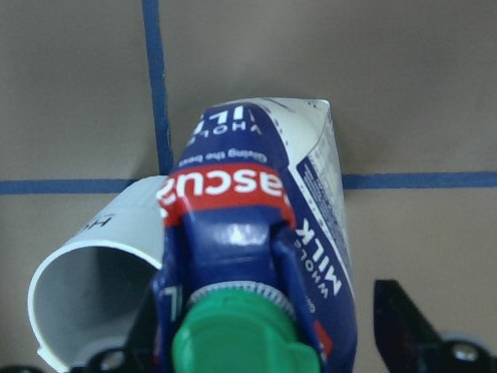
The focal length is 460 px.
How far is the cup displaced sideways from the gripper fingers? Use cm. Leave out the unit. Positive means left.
9.8
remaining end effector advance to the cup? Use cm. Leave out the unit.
10.1
